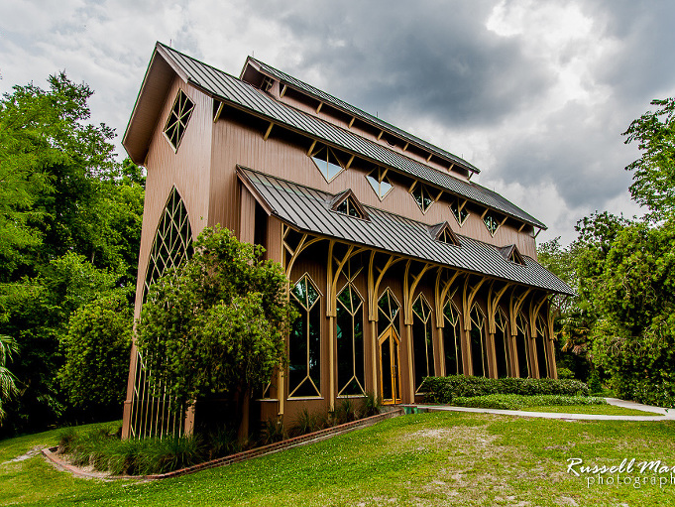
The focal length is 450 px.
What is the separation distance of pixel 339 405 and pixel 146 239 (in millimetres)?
10161

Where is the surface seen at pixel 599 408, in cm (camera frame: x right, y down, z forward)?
(913, 539, 1560)

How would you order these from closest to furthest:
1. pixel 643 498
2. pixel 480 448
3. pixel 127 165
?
pixel 643 498 → pixel 480 448 → pixel 127 165

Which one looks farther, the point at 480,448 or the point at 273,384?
the point at 273,384

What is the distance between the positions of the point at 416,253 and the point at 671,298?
7616 mm

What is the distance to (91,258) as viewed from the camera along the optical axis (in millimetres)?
25180

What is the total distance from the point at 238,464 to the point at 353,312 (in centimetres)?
640

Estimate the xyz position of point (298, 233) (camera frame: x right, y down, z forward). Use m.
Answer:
(-1.14, -0.59, 13.52)

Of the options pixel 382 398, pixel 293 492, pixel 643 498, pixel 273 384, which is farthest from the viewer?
pixel 382 398

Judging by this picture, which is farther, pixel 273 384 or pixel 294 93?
pixel 294 93

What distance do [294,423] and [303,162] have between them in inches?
361

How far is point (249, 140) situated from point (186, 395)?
8748 mm

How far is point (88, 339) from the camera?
576 inches

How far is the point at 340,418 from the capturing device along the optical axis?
12.8 meters

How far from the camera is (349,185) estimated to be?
1824 centimetres

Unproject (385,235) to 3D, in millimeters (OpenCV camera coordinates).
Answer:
(1688, -633, 15996)

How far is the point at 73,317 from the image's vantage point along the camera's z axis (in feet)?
49.2

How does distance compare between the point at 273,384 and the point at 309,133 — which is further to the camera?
the point at 309,133

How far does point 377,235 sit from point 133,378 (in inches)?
381

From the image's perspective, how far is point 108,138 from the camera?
2669cm

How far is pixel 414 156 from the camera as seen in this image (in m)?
26.9

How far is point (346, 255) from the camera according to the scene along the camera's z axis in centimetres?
1405

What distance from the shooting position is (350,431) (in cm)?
1204
